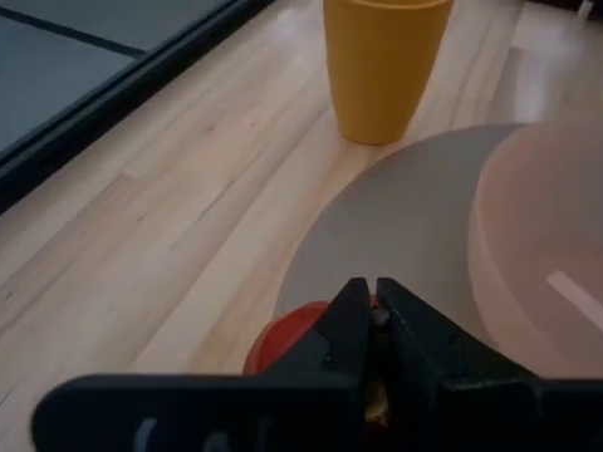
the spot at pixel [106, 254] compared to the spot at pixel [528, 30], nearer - the spot at pixel [106, 254]
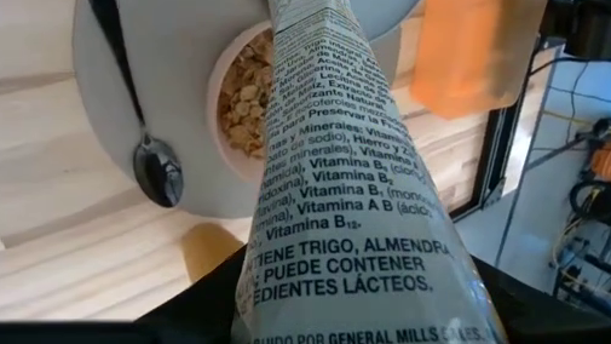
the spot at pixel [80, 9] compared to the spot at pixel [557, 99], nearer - the spot at pixel [80, 9]
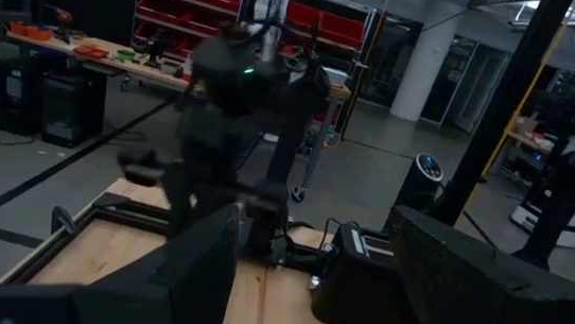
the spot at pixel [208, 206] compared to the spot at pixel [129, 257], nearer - the spot at pixel [208, 206]
